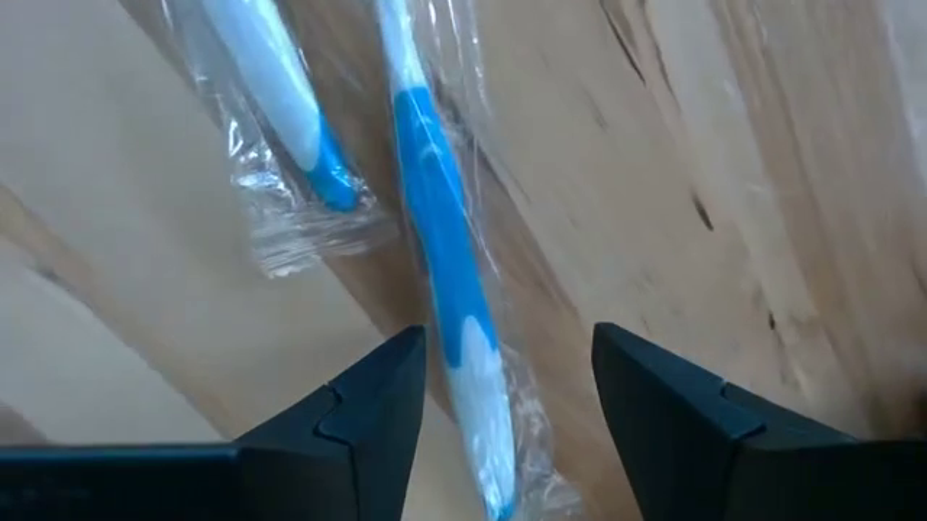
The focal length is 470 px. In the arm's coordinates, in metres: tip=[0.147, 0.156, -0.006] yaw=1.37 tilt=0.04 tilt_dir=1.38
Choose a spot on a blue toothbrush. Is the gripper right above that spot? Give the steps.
Blue toothbrush: pixel (442, 275)
Spot straight below the gripper: (514, 325)
Error right in the picture: about -0.017 m
Error up in the picture: about 0.018 m
Picture right, in the arm's axes = (cos(yaw), sin(yaw)) = (cos(1.37), sin(1.37)) = (0.199, 0.980)
Picture up, in the arm's axes = (-sin(yaw), cos(yaw)) = (-0.980, 0.199)
Move = error right * picture right + error up * picture up = -0.017 * (0.199, 0.980) + 0.018 * (-0.980, 0.199) = (-0.021, -0.013) m
New position = tip + move = (0.147, 0.156) + (-0.021, -0.013) = (0.126, 0.143) m
Length of the move = sqrt((-0.021)^2 + (-0.013)^2) = 0.025 m
Lined up (within 0.02 m)? 0.025 >= 0.02, so no
